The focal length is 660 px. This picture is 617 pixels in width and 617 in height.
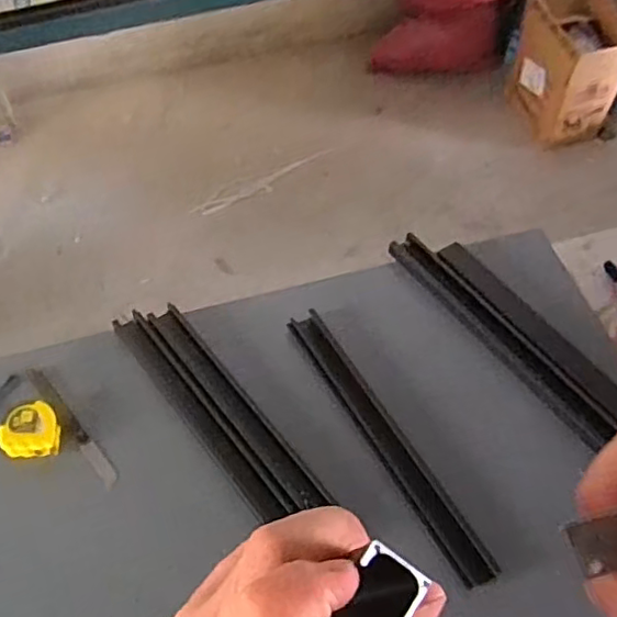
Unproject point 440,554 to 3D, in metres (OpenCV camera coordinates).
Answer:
(0.137, 0.259, 0.678)

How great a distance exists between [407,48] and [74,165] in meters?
0.973

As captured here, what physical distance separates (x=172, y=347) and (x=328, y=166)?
122.6 centimetres

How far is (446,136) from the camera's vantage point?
6.560 feet

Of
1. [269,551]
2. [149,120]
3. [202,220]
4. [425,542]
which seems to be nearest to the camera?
[269,551]

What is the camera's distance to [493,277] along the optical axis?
2.876 feet

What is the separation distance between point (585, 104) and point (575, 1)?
272mm

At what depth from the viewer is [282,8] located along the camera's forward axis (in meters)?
2.024

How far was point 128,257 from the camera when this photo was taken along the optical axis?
5.720ft

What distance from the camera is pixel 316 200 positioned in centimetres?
186.0

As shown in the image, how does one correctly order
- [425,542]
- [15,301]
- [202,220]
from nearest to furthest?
[425,542], [15,301], [202,220]

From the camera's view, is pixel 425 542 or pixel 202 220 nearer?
pixel 425 542

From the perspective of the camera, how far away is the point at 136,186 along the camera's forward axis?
197.2 cm

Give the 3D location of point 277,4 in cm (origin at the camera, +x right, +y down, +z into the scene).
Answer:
(-10.3, -82.2, 203.1)

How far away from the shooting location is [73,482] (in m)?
0.710

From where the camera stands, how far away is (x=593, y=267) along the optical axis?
97.0 cm

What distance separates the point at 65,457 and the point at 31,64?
1464mm

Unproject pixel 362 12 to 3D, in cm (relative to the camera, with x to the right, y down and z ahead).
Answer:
(13.1, -78.0, 200.5)

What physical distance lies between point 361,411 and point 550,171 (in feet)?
4.509

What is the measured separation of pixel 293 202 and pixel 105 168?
0.561 m

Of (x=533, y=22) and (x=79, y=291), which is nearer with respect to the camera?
(x=79, y=291)

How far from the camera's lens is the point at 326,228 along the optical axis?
179.8cm

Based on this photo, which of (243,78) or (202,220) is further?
(243,78)
